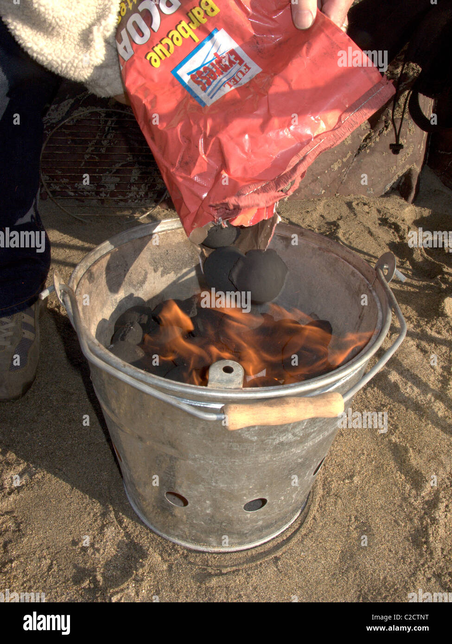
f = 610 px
- For my lab report, what is the width of the charcoal briquette at column 260, row 275 (millimeters)? Digits only.
= 55
- Estimate the camera's range to the charcoal briquette at column 260, row 275. Use millimeters. Digits only.
= 624
- how big is the wooden handle grip at column 283, row 411 lengthwise
Use millimeters. Digits only.
= 90
